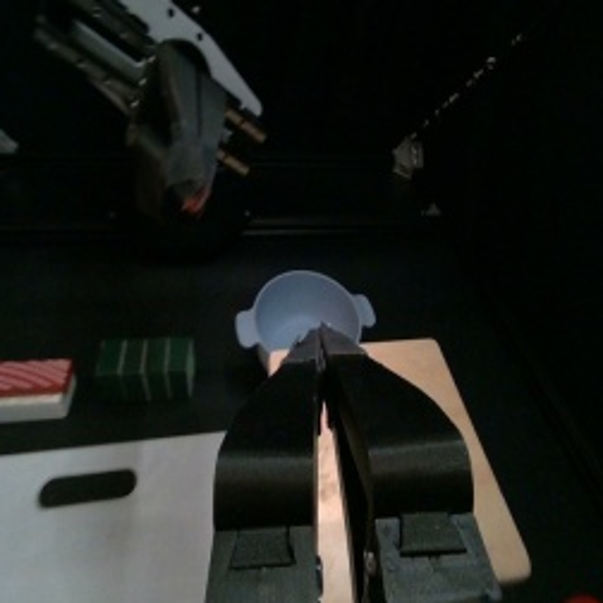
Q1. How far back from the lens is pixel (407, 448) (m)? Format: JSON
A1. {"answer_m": 0.074}

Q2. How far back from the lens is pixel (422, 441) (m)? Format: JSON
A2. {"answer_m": 0.075}

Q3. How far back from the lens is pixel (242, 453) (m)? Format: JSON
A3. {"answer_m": 0.074}

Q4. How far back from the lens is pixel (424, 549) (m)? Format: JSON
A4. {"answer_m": 0.069}

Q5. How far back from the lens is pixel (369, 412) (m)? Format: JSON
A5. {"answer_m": 0.086}

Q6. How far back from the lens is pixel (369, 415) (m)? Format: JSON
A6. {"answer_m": 0.085}

